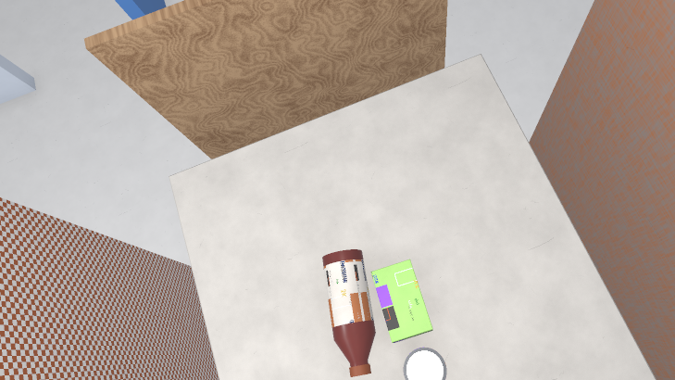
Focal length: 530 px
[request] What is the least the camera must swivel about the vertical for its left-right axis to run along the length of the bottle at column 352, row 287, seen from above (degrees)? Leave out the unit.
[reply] 81
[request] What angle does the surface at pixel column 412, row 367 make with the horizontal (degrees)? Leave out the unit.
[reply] 1
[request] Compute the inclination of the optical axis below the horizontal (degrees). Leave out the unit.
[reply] 71
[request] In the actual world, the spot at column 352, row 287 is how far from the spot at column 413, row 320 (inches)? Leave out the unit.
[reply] 3.9
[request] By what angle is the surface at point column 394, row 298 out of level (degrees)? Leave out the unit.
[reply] 0
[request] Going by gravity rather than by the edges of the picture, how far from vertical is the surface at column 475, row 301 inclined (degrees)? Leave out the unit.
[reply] 90
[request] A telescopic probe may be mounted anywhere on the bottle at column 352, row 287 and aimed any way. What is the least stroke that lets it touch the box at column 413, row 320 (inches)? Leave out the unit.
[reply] 0.4
